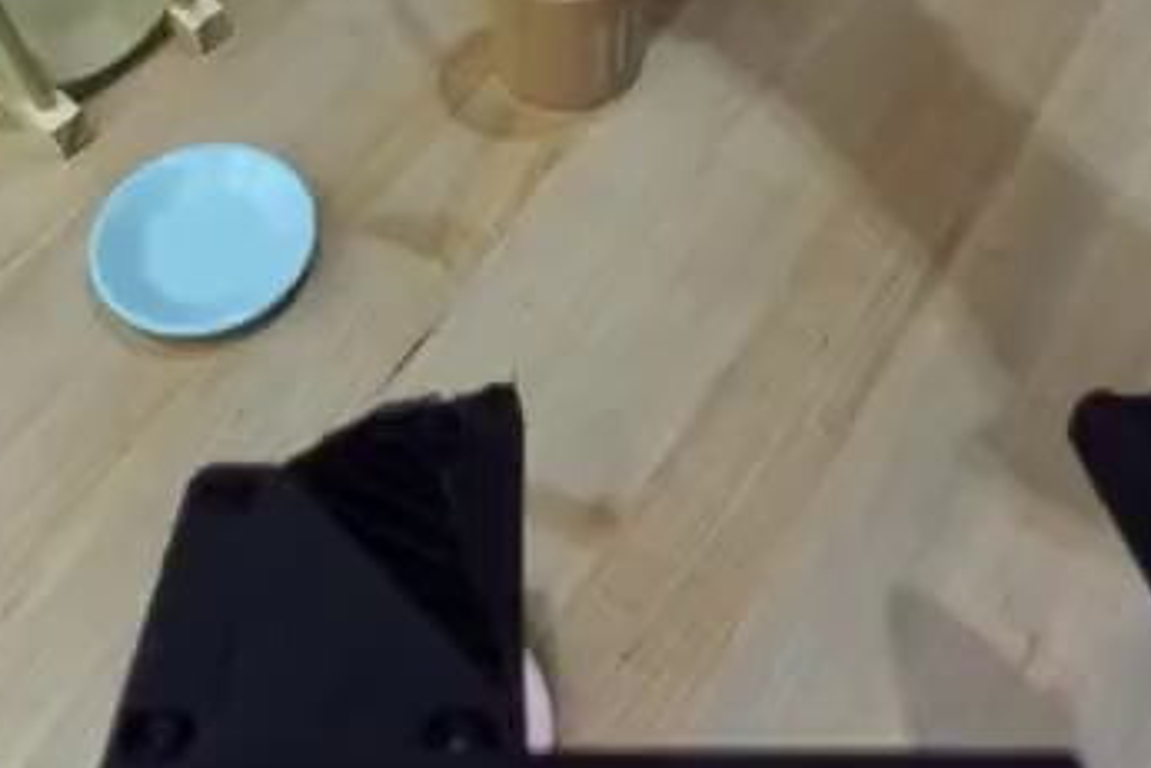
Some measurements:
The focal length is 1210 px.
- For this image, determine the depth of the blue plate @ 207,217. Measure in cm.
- 43cm
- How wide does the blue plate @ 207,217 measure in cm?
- 8cm
